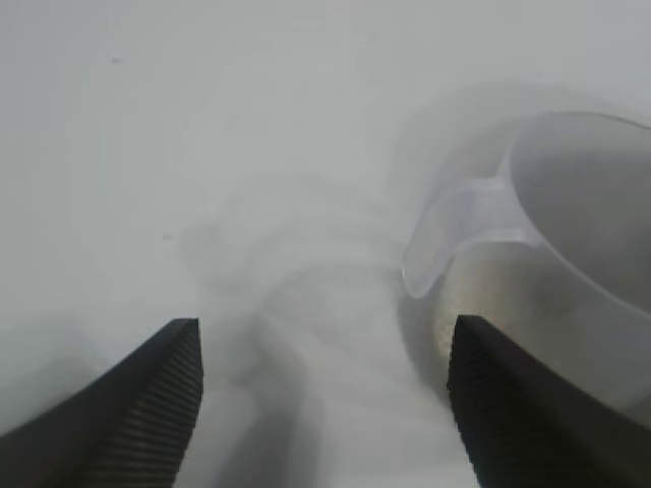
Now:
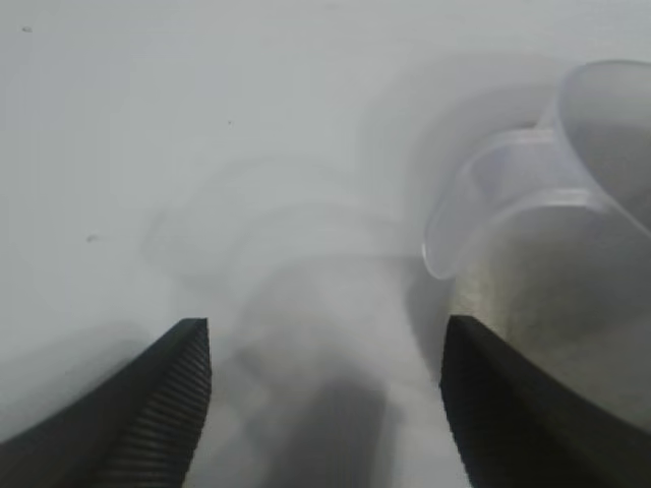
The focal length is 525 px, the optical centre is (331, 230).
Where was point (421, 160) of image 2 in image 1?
[426, 183]
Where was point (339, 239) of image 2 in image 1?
[345, 251]
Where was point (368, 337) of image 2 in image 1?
[364, 338]
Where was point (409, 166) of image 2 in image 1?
[414, 188]
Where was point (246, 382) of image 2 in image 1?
[255, 370]
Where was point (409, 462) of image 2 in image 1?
[390, 446]
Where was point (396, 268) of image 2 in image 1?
[393, 280]
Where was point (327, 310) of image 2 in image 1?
[329, 313]
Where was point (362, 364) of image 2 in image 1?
[356, 361]
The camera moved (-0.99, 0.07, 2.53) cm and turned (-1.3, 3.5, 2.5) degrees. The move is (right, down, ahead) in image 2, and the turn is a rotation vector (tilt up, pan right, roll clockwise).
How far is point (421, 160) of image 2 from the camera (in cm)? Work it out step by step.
Match in image 1: (426, 183)
Lens distortion: small
Without the rotation = (426, 183) rotated by (1.3, -3.5, -2.5) degrees = (391, 168)
Parallax in x = 391 − 421 = -30 px
Pixels from centre = 391 − 331 = 60 px
Depth = (focal length × move right − pixels from centre × move ahead) / parallax = (525 × (-0.99) − 60 × 2.53) / (-30) = (-519.75 − 151.8) / (-30) = -671.55 / (-30) = 22.4 cm
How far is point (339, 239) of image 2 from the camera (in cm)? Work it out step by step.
Match in image 1: (345, 251)
Lens distortion: small
Without the rotation = (345, 251) rotated by (1.3, -3.5, -2.5) degrees = (314, 239)
Parallax in x = 314 − 339 = -25 px
Pixels from centre = 314 − 331 = -17 px
Depth = (focal length × move right − pixels from centre × move ahead) / parallax = (525 × (-0.99) − (-17) × 2.53) / (-25) = (-519.75 − (-43.01)) / (-25) = -476.74 / (-25) = 19.1 cm
